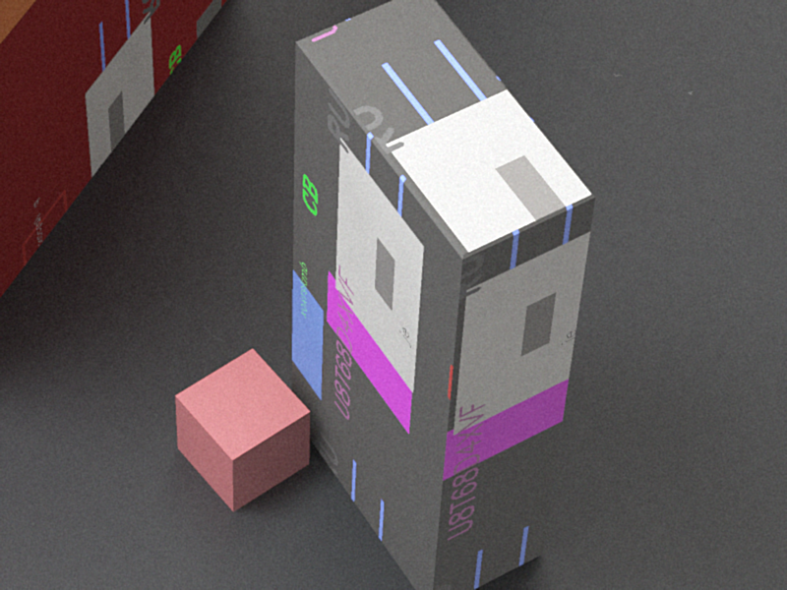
How far away does the cube at 243,430 sit from the point where this was shot? I need it in millimetres. Answer in a sentence.
=> The depth is 876 mm.
How far away does the box at 432,291 sit from the point where this was shot? I need it in millimetres. Tell me briefly.
=> 758 mm, roughly.
Find the distance between the point at 482,345 and the cube at 243,430. I need it in millimetres. Tell me briefly.
=> roughly 131 mm
How far does the camera sit from the point at 542,498? I need it in millimetres. Answer in a sentence.
=> The depth is 858 mm.
The point at 242,480 is less than 1500 mm from camera, true? (Y/N)
=> Y
Could you figure out which of the point at 336,470 and the point at 482,345 is farther away? Answer in a sentence.
=> The point at 336,470 is further away.
